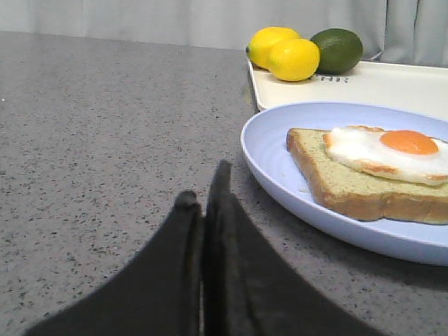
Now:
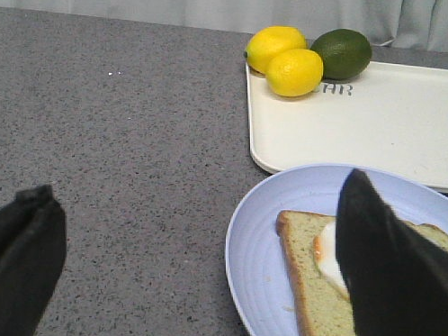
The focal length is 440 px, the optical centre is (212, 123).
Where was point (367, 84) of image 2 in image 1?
[361, 76]
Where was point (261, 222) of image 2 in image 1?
[272, 142]
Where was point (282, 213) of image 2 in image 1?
[291, 129]
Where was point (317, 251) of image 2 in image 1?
[326, 143]
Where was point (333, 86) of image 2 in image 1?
[330, 77]
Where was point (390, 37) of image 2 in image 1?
[379, 50]
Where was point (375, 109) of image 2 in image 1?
[371, 90]
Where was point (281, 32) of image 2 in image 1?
[278, 29]
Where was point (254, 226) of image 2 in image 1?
[266, 142]
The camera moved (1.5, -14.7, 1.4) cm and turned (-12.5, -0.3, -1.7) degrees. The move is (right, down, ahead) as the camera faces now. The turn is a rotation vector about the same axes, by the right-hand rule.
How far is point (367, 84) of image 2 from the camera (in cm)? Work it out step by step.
In image 1: (361, 76)
Lens distortion: small
Without the rotation = (361, 76) rotated by (12.5, 0.3, 1.7) degrees = (374, -20)
Parallax in y = -20 - 84 = -104 px
Pixels from centre = -20 - 123 = -143 px
Depth = (focal length * move down - pixels from centre * move ahead) / parallax = (440 * (-14.7) - (-143) * 1.4) / (-104) = (-6468 - (-200.2)) / (-104) = -6267.8 / (-104) = 60.3 cm
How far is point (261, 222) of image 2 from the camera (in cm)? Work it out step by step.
In image 1: (272, 142)
Lens distortion: small
Without the rotation = (272, 142) rotated by (12.5, 0.3, 1.7) degrees = (276, 47)
Parallax in y = 47 - 222 = -175 px
Pixels from centre = 47 - 123 = -76 px
Depth = (focal length * move down - pixels from centre * move ahead) / parallax = (440 * (-14.7) - (-76) * 1.4) / (-175) = (-6468 - (-106.4)) / (-175) = -6361.6 / (-175) = 36.4 cm
